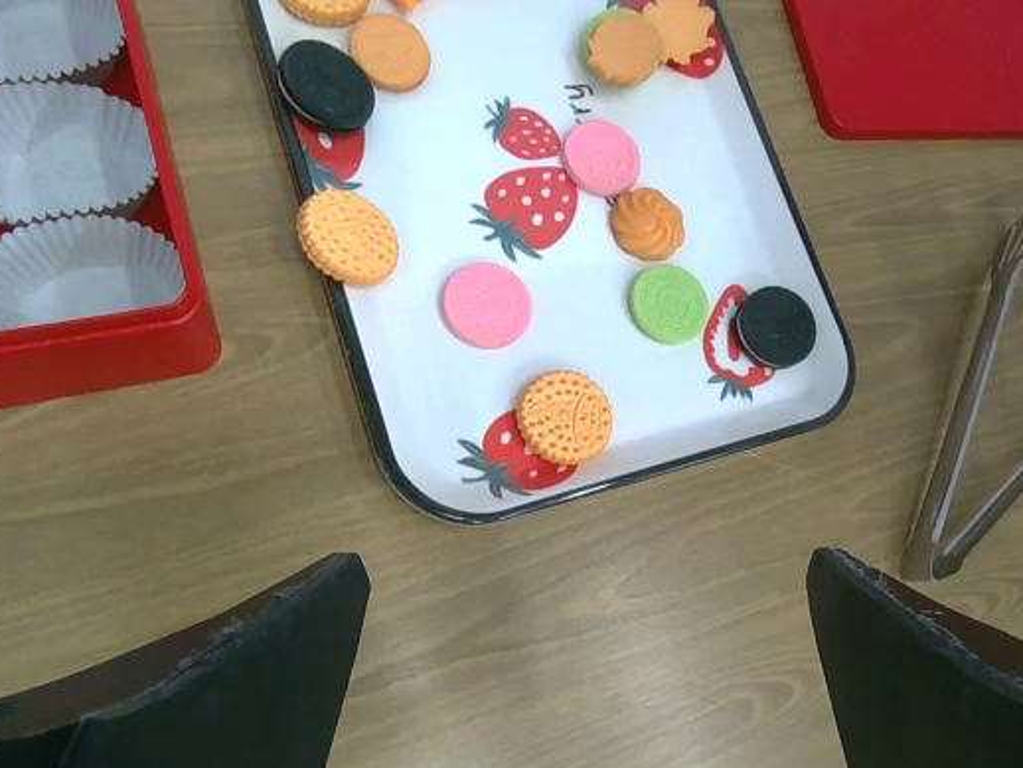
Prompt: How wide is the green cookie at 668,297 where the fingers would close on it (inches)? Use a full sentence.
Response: The width across the green cookie at 668,297 works out to 1.8 inches.

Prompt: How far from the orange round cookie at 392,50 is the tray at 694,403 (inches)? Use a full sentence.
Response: The distance separating the tray at 694,403 and the orange round cookie at 392,50 is roughly 9.5 inches.

